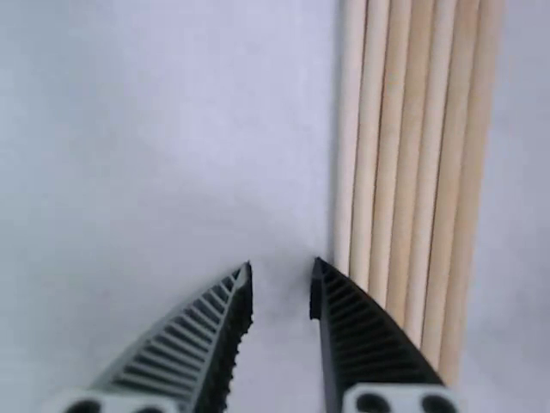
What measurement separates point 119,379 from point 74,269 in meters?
0.056

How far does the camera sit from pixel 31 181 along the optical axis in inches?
4.74

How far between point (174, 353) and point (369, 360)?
46 millimetres

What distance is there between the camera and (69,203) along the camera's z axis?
12.3cm

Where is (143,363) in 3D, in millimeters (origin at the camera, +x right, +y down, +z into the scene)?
(-29, 37, 91)

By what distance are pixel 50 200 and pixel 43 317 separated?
4.3cm

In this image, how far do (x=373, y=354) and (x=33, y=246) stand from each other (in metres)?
0.108

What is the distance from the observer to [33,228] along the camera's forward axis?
0.125 meters

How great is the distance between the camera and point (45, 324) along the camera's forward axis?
136mm

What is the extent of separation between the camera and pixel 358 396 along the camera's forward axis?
77mm

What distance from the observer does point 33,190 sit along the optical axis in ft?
0.398

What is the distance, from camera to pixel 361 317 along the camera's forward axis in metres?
0.105

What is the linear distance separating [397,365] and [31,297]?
0.386 ft

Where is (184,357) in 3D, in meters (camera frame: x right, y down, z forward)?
(-0.019, 0.036, 0.092)

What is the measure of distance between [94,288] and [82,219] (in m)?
0.025

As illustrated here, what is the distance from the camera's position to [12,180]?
120 millimetres

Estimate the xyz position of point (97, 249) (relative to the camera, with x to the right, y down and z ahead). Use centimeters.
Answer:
(-5.6, 1.5, 12.9)

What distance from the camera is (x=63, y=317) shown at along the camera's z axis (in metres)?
0.135
